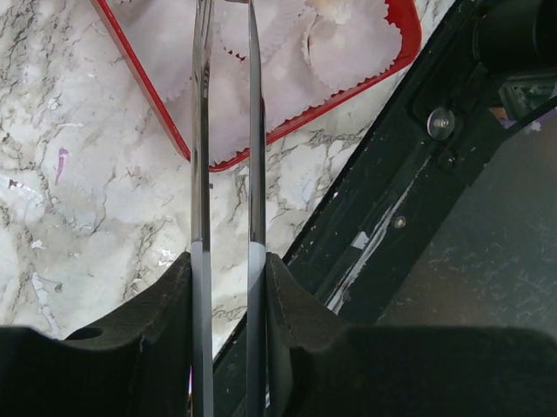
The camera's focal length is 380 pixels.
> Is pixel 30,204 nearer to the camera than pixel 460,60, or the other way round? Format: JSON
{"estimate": "pixel 30,204"}
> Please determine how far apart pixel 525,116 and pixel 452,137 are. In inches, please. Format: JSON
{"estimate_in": 3.4}
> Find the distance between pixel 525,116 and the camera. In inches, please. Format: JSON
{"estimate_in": 15.3}
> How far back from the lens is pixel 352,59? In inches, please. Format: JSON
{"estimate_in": 11.3}
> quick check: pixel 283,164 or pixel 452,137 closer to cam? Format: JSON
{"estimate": "pixel 283,164"}
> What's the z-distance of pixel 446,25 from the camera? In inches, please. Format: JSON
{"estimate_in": 13.4}
